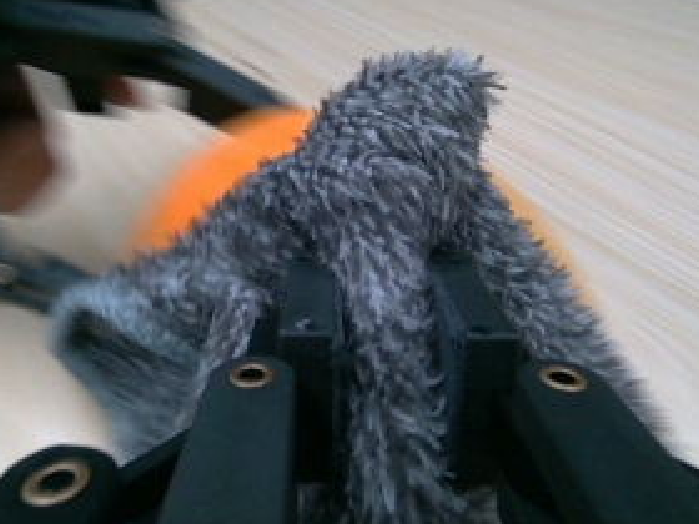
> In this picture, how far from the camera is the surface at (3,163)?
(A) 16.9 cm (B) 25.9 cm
A
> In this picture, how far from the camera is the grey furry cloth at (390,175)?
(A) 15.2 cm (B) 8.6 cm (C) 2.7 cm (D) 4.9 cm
B
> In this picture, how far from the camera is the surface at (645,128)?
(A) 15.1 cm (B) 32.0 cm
B
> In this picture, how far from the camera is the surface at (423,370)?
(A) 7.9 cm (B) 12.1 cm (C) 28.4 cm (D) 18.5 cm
A
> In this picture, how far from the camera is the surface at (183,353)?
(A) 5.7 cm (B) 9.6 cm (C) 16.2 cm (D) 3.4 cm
B
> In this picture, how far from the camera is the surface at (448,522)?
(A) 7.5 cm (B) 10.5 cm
A
